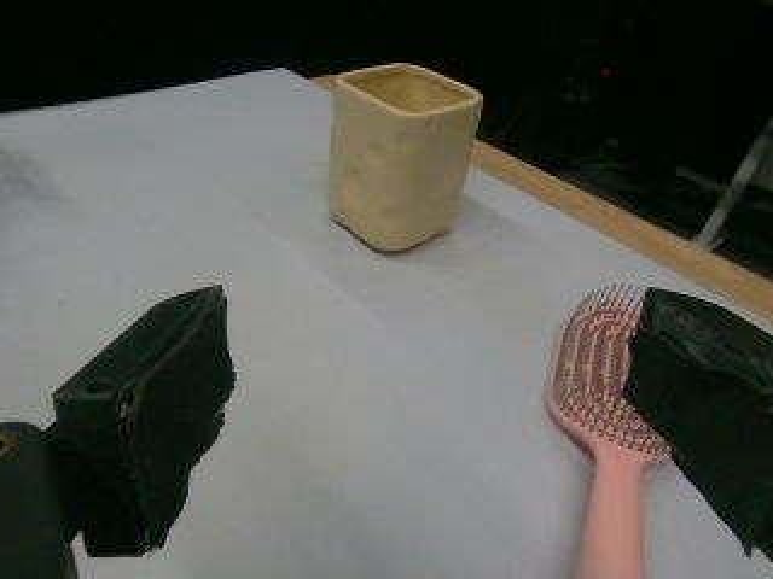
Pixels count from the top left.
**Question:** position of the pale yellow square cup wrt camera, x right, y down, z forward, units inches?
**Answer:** (0.2, -4.3, 12.9)

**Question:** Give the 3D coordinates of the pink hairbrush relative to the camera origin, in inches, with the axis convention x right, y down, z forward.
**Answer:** (4.6, 2.6, 11.1)

